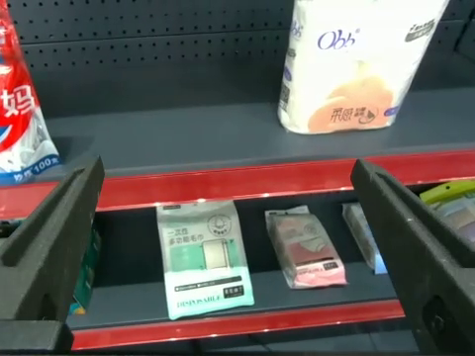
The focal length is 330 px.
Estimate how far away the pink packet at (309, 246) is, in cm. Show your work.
Real size ≈ 12.6 cm
Endpoints: (278, 258), (330, 239)
Size in the image = √((330 - 278)² + (258 - 239)²) = 55 px
Distance = focal length × real size / size in the image = 330 × 12.6 / 55 = 75.6 cm
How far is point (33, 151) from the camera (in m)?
0.376
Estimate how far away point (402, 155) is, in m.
0.389
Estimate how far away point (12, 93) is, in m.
0.321
